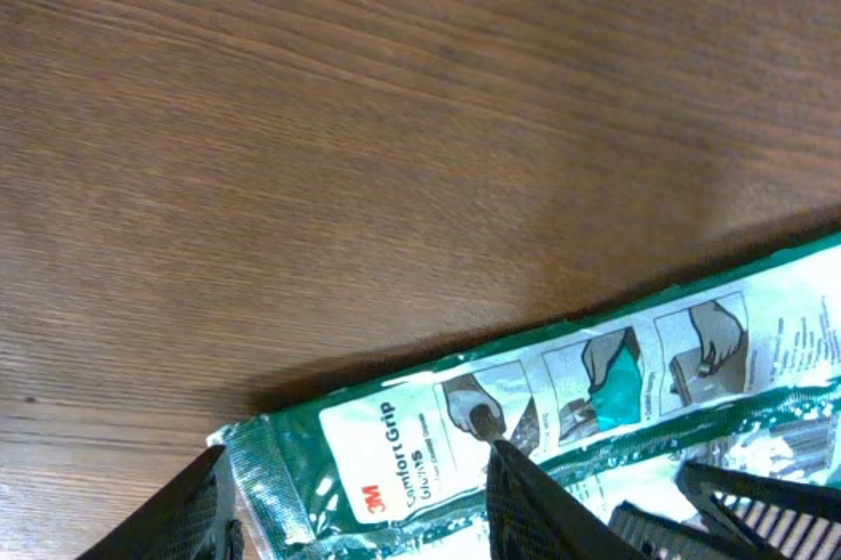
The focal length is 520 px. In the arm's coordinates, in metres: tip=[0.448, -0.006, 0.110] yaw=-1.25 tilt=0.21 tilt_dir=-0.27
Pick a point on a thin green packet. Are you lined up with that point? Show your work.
Thin green packet: pixel (715, 375)
Where the gripper would land: (327, 287)
Offset right in the picture ≈ 0.171 m
Offset up in the picture ≈ -0.041 m
Picture right, in the arm's axes = (cos(yaw), sin(yaw)) = (cos(-1.25), sin(-1.25)) = (0.315, -0.949)
Picture up, in the arm's axes = (-sin(yaw), cos(yaw)) = (0.949, 0.315)
Move = offset right × picture right + offset up × picture up = 0.171 × (0.315, -0.949) + (-0.041) × (0.949, 0.315) = (0.015, -0.175) m
Target = tip + move = (0.448, -0.006) + (0.015, -0.175) = (0.463, -0.181) m
Length of the move = √(0.015² + (-0.175)²) = 0.176 m
Lined up (within 0.02 m)? 0.176 ≥ 0.02, so no
